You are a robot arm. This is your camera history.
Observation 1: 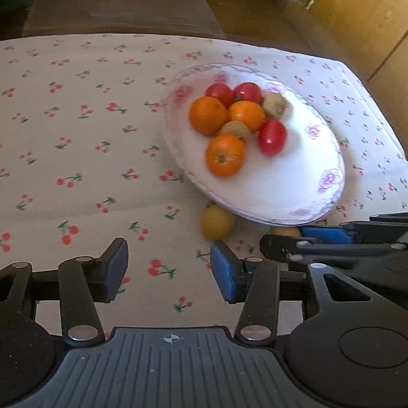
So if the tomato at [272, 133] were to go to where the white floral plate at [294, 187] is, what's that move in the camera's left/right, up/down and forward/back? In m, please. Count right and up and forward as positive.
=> [+0.021, -0.049, -0.001]
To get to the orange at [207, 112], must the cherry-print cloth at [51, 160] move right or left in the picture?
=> right
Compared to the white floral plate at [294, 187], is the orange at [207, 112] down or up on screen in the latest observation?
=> up
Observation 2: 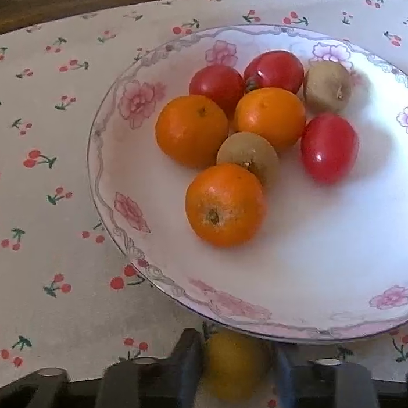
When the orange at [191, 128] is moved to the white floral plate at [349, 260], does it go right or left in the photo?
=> right
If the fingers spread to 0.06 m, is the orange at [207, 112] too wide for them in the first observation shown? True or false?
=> False
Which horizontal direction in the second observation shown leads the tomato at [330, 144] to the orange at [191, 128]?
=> left
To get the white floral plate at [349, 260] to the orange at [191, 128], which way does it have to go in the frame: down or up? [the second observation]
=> up
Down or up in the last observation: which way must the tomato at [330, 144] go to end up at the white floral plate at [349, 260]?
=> down
